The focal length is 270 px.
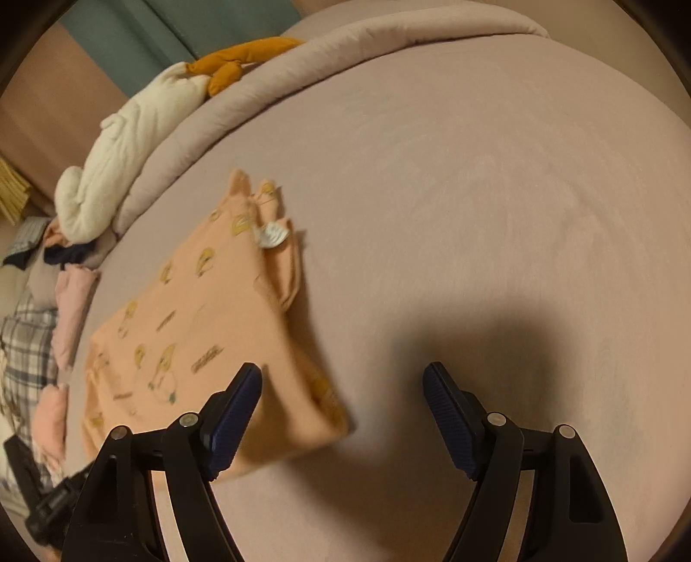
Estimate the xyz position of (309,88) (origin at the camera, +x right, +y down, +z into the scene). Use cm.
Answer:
(-5.9, -34.9, 34.4)

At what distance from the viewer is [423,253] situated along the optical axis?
5.57 inches

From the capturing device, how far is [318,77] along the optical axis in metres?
0.337

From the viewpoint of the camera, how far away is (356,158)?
20.2 centimetres

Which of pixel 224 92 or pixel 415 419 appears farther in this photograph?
pixel 224 92

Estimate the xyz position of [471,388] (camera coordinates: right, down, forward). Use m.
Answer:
(0.056, 0.040, 0.104)

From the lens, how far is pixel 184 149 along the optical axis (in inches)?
14.72

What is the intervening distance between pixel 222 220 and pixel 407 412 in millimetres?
188

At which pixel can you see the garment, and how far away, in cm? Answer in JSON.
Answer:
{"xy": [194, 328], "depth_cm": 16.4}

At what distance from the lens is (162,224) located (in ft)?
1.130

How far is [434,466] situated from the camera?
0.311 feet

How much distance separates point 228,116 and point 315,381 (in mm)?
463

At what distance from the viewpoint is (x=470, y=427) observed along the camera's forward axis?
6.8 cm

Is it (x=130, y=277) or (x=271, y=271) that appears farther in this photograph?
(x=130, y=277)

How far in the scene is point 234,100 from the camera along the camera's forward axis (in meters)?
0.336

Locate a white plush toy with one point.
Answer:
(129, 143)

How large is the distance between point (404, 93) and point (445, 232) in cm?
21.2

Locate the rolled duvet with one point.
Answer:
(345, 65)

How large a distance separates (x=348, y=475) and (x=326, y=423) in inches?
1.19

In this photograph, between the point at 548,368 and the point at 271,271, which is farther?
the point at 271,271
